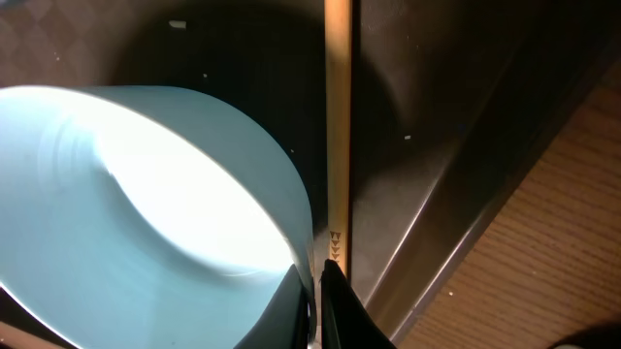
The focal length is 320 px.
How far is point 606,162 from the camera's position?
0.313 feet

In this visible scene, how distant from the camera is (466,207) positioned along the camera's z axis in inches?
4.41

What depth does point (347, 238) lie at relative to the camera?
12.7 cm

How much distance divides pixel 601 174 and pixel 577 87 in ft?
0.10

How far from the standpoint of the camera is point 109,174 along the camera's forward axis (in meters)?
0.14

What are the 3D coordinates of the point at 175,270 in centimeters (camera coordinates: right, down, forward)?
(-6.7, 4.9, 15.8)

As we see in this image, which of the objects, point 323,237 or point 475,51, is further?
point 323,237

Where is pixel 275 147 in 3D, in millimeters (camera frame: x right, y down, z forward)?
(-12, -9, 113)

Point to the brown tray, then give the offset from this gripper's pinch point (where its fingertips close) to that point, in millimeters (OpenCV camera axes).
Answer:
[437,145], offset (43, -44, 8)

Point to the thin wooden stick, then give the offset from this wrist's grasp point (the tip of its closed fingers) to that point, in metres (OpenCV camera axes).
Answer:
[337,126], offset (0.010, -0.050, 0.009)

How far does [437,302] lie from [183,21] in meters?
0.15

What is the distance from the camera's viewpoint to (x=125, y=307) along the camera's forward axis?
14.4 centimetres

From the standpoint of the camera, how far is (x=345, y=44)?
0.302 feet

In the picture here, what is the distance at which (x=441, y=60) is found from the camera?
9.1 cm

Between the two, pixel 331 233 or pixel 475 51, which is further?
pixel 331 233

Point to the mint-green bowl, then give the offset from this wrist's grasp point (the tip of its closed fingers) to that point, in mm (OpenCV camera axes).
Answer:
[147, 194], offset (-74, -25, 50)

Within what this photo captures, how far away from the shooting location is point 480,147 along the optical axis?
101 mm

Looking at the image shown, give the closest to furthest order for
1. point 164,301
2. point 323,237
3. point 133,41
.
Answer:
point 133,41
point 323,237
point 164,301

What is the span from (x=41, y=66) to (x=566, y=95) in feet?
0.59

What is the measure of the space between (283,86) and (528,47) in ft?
0.23
